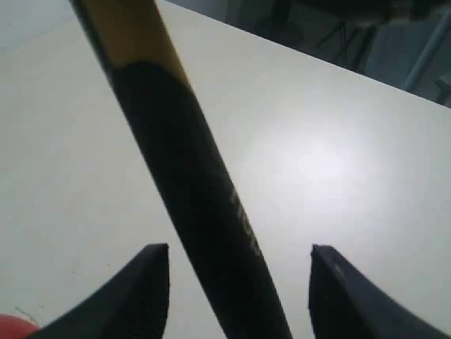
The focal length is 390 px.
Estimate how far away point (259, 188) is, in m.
0.428
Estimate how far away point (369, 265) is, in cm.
38.3
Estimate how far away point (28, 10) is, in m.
0.503
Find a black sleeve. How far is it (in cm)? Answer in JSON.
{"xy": [202, 202], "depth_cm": 8.7}
